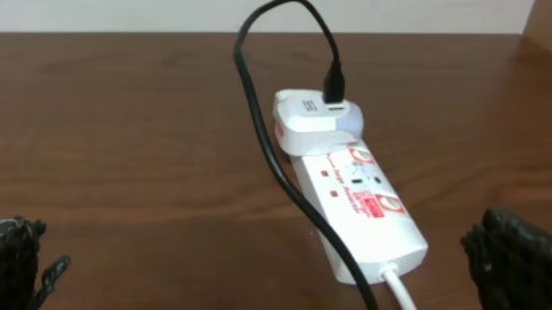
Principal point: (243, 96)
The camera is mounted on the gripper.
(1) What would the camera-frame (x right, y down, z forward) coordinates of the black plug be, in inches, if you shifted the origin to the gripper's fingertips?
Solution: 2.9, -1.8, 10.6
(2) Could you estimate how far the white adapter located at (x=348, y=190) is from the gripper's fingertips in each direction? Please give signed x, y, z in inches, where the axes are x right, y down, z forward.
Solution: 3.1, 1.4, 9.1
